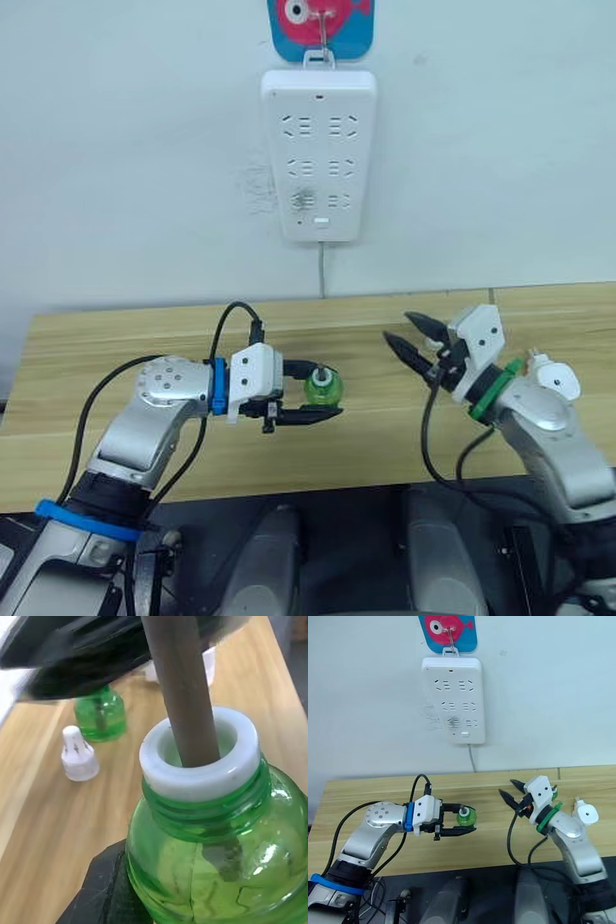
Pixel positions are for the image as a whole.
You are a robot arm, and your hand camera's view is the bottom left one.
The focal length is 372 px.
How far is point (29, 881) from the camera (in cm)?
24.6
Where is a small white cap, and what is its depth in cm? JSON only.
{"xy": [78, 755], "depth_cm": 30.4}
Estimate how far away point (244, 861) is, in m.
0.073
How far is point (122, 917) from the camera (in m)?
0.071
